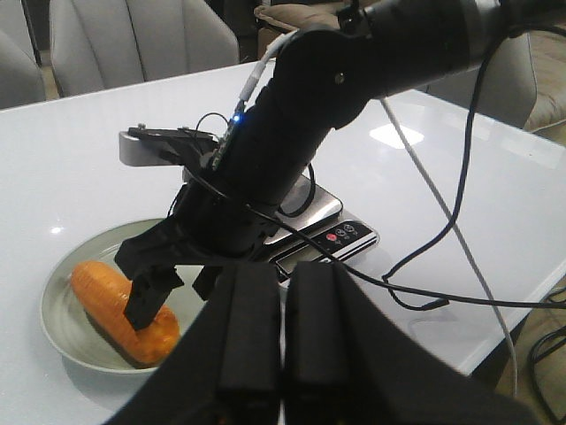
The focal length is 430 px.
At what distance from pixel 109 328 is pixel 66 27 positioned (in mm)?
903

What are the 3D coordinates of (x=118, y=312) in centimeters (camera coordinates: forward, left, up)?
(35.8, 13.5, -9.8)

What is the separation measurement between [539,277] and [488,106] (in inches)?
28.45

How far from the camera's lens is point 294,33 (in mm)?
261

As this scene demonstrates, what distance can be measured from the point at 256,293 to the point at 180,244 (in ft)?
0.697

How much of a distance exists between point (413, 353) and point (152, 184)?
57.5 cm

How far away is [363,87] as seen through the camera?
25.5cm

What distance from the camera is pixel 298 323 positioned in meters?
0.089

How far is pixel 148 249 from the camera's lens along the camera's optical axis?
286mm

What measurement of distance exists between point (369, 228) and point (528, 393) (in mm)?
962

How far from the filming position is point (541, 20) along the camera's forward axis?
0.253 meters

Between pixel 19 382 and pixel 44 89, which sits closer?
pixel 19 382

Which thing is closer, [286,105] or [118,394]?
[286,105]

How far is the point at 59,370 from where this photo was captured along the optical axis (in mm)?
363

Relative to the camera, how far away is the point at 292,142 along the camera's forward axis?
0.277 m

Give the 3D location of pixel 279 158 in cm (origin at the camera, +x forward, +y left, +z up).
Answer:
(28.2, 0.3, 2.3)

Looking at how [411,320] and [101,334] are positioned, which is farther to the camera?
[411,320]

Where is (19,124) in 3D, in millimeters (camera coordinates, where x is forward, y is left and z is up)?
(736, 445, 115)

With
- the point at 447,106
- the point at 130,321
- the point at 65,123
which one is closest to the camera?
the point at 130,321

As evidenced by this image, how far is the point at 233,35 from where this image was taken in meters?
1.196

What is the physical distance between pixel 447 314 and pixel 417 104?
0.565 meters

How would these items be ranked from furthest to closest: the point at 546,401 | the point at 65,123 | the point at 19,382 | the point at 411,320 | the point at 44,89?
the point at 546,401 → the point at 44,89 → the point at 65,123 → the point at 411,320 → the point at 19,382

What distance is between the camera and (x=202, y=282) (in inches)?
14.25
